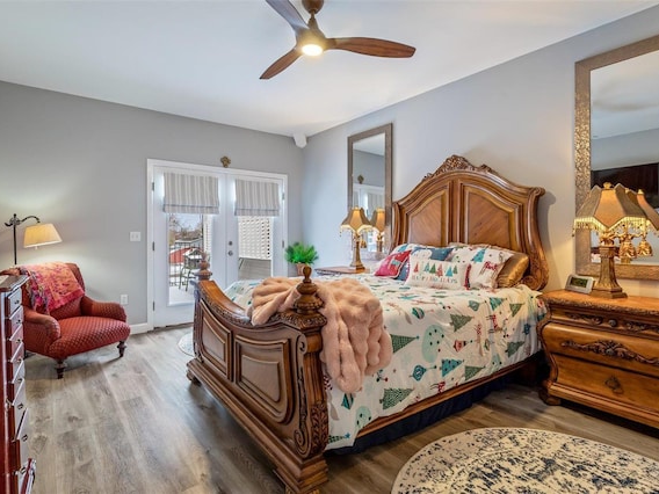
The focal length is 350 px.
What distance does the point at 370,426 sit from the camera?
6.00ft

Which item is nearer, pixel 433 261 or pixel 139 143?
pixel 433 261

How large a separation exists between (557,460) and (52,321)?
3777 millimetres

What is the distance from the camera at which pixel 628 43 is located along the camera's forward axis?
8.52ft

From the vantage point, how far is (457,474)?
5.77 ft

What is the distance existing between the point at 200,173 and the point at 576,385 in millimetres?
4702

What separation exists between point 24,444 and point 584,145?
4.01 metres

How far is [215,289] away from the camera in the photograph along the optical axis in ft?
8.48

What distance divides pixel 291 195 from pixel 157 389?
3711mm

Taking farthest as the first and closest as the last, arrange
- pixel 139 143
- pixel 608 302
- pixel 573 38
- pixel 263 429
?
pixel 139 143 → pixel 573 38 → pixel 608 302 → pixel 263 429

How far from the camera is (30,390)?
2737mm

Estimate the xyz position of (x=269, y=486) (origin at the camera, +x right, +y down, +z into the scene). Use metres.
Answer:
(-0.29, 1.15, 1.67)

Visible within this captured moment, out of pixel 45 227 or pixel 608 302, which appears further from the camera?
pixel 45 227

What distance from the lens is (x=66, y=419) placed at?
2299 mm

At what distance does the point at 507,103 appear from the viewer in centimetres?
329

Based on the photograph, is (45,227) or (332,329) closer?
(332,329)

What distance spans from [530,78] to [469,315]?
7.48ft

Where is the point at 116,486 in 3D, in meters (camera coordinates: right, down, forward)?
(-1.03, 1.16, 1.68)

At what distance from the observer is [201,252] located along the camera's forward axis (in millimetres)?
4931

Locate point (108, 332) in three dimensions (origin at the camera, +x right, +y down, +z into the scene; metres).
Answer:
(-2.08, 0.80, 3.27)

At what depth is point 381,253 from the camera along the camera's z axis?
14.6ft

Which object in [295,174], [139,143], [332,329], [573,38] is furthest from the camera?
[295,174]

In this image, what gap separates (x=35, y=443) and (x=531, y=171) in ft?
13.5
